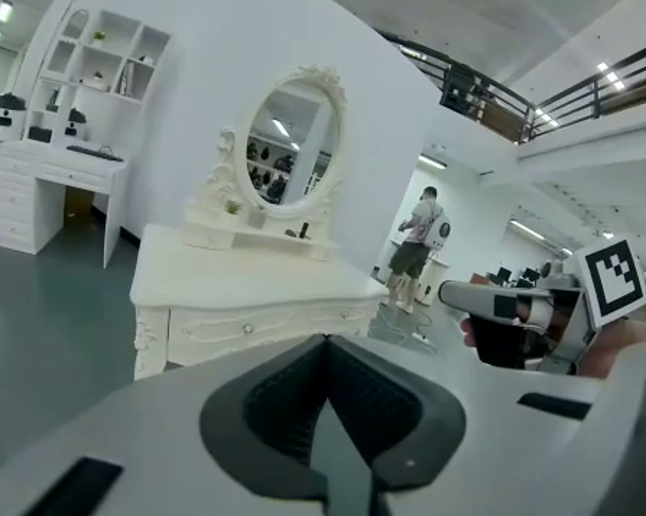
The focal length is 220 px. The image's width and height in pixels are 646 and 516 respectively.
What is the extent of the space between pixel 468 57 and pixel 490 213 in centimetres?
333.2

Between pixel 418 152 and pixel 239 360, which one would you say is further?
pixel 418 152

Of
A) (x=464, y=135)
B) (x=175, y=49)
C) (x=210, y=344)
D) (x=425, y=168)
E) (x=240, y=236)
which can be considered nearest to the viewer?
(x=210, y=344)

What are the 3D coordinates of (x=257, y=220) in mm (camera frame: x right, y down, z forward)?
(-262, -147, 844)

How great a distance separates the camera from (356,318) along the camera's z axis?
0.919m

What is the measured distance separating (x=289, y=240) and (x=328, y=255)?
240mm

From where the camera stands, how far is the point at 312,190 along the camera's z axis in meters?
1.051

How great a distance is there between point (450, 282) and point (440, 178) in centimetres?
432.4

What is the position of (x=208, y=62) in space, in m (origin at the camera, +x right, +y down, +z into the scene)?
(-0.922, -1.486, 1.188)

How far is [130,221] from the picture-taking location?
166.8 centimetres

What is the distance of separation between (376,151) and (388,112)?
11.03 inches

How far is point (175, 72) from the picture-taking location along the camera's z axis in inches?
48.33

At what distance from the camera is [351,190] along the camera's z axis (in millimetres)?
1167

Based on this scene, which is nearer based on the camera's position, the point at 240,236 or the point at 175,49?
the point at 240,236

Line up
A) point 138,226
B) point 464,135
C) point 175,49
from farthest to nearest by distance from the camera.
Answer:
point 464,135
point 138,226
point 175,49

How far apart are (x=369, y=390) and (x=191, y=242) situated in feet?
2.483

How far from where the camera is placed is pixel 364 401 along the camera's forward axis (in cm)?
8.2

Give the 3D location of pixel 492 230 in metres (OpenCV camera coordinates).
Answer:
(3.465, -0.473, 3.750)

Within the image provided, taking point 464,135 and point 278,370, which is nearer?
point 278,370

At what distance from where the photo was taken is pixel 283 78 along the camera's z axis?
663 mm

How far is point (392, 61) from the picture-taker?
1.053m

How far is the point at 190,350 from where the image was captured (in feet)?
1.692

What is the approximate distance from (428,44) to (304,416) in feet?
18.584
